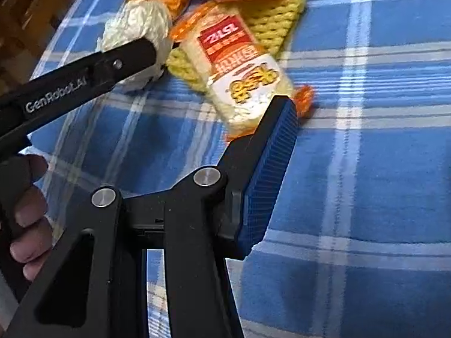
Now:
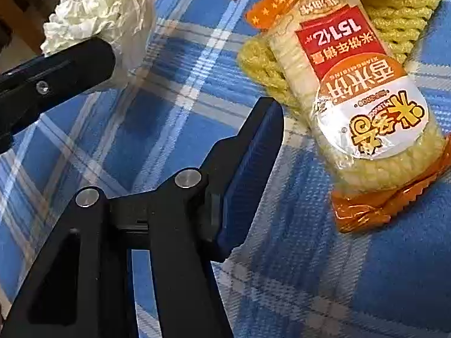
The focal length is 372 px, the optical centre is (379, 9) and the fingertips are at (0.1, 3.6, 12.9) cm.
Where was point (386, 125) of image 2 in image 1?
[253, 84]
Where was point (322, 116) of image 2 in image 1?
[214, 85]
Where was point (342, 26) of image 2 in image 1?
[225, 29]
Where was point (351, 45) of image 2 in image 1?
[230, 39]
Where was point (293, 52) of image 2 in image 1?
[196, 50]
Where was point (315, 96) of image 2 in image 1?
[209, 74]
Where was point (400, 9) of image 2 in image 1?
[272, 16]
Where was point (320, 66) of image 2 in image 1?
[212, 55]
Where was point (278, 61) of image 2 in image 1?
[190, 60]
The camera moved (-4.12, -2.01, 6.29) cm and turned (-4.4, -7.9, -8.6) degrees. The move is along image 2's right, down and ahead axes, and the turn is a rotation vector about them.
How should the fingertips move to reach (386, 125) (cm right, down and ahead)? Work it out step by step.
Same point in image 1: (253, 84)
Lens distortion: small
With the camera's turn undone = (253, 84) rotated by (4.4, 7.9, 8.6) degrees = (302, 38)
Shift in y = 38 − 125 = -87 px
Pixels from centre = 38 − 9 = 29 px
Depth = (focal length × move down − pixels from centre × move ahead) ÷ shift = (372 × (-2.01) − 29 × 6.29) ÷ (-87) = (-747.72 − 182.41) ÷ (-87) = -930.13 ÷ (-87) = 10.7 cm
Right of the camera = (x − centre x) × depth ÷ focal length = (386 − 379) × 10.7 ÷ 372 = 0.2 cm
Down from the camera = (y − centre y) × depth ÷ focal length = (125 − 9) × 10.7 ÷ 372 = 3.3 cm
Offset = (right, down, depth) − fingertips = (0.2, 3.3, 10.7) − (0.1, 3.6, 12.9) = (0.1, -0.3, -2.2) cm
Between the fingers? yes
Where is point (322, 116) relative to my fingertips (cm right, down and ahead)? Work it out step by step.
Same point in image 1: (214, 85)
Lens distortion: noticeable, but triangulation still works here
With the camera's turn undone = (214, 85) rotated by (4.4, 7.9, 8.6) degrees = (267, 32)
Shift in y = 32 − 116 = -84 px
Pixels from centre = 32 − 9 = 23 px
Depth = (focal length × move down − pixels from centre × move ahead) ÷ shift = (372 × (-2.01) − 23 × 6.29) ÷ (-84) = (-747.72 − 144.67) ÷ (-84) = -892.39 ÷ (-84) = 10.6 cm
Right of the camera ≈ -1.7 cm
Down from the camera ≈ 3.2 cm
Offset = (right, down, depth) − fingertips = (-1.7, 3.2, 10.6) − (0.1, 3.6, 12.9) = (-1.8, -0.4, -2.3) cm
Between the fingers? maybe
